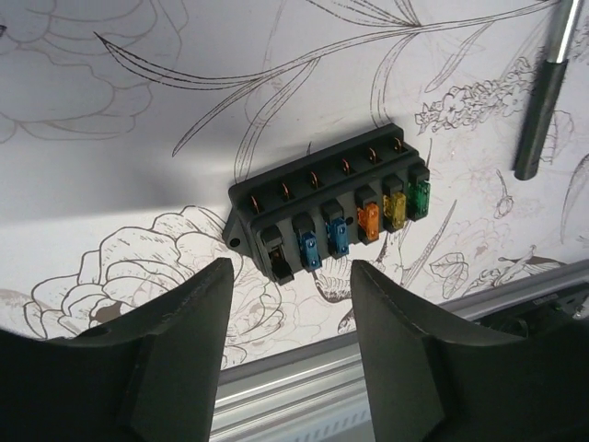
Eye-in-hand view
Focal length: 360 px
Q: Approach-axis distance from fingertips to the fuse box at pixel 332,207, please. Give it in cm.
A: About 2.7 cm
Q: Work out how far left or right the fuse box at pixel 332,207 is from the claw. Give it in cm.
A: Right: 2.3 cm
